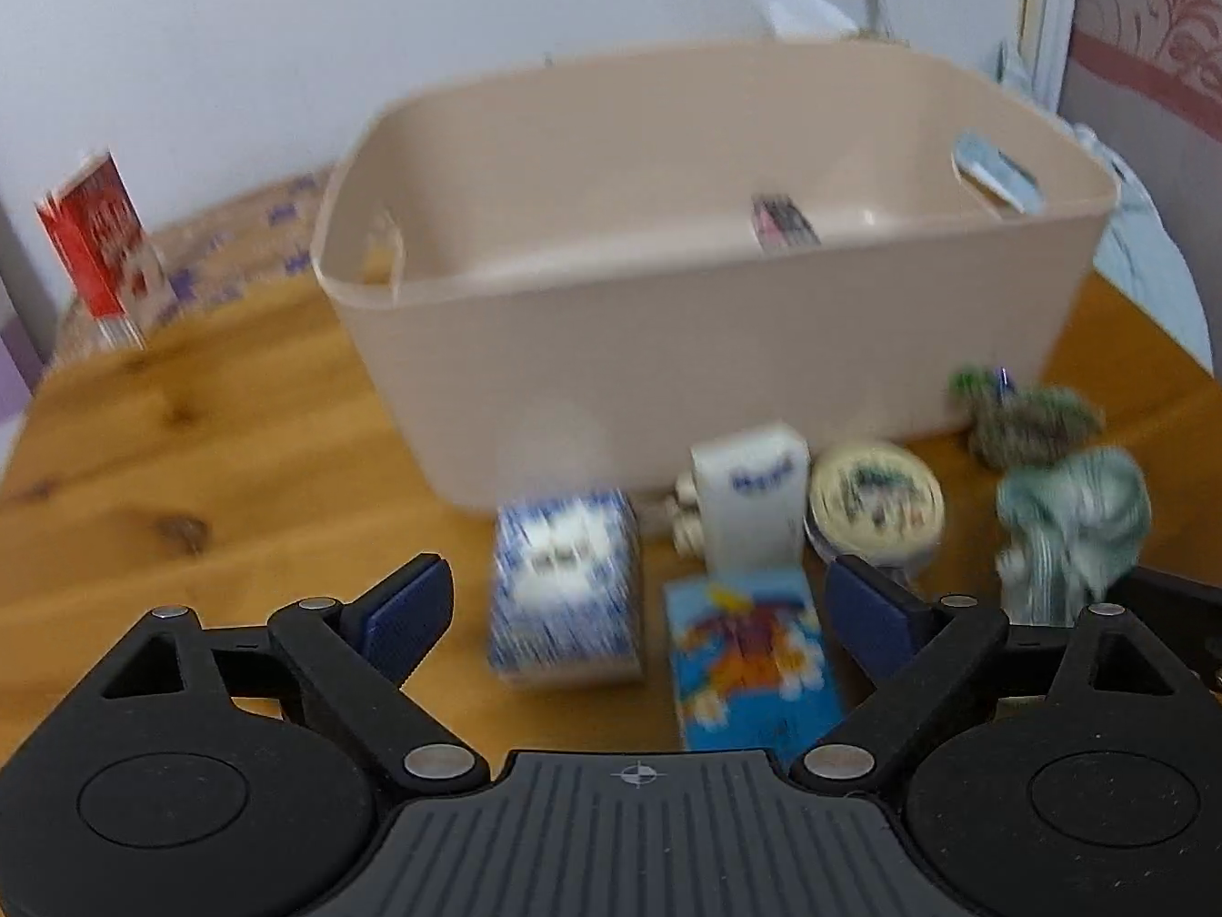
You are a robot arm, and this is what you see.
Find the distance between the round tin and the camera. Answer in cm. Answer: about 23.3 centimetres
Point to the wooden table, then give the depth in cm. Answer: (188,460), 30.2 centimetres
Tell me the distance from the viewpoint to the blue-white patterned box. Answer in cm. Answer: about 21.7 centimetres
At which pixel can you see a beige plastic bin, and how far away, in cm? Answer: (734,315), 18.9 centimetres
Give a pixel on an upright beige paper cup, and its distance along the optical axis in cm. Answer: This image doesn't seem to have an upright beige paper cup in it.
